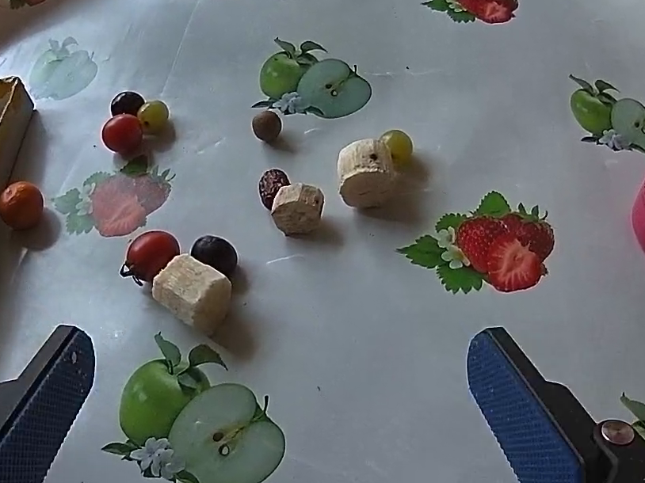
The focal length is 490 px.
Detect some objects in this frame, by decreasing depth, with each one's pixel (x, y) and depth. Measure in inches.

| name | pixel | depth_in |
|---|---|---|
| red cherry tomato | [123, 134] | 13.9 |
| brown nut | [266, 124] | 13.5 |
| beige food chunk | [296, 208] | 11.2 |
| beige food chunk | [367, 175] | 11.0 |
| red cherry tomato | [150, 252] | 10.9 |
| beige food chunk | [195, 292] | 9.7 |

